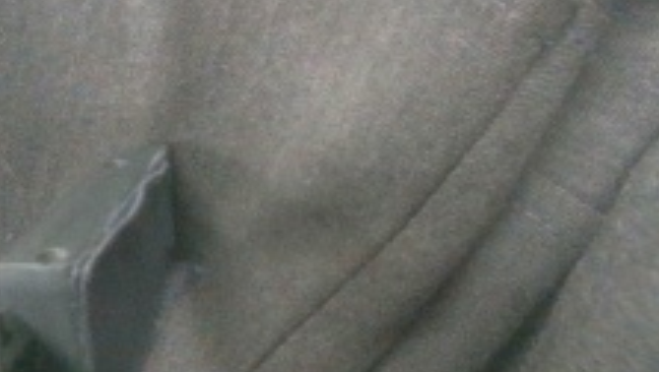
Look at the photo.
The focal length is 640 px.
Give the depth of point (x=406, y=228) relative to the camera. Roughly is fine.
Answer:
9 cm
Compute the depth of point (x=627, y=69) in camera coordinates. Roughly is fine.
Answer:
8 cm
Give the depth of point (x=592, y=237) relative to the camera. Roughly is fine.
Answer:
8 cm
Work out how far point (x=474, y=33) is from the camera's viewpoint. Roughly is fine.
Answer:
8 cm
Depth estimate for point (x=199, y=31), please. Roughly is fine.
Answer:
10 cm
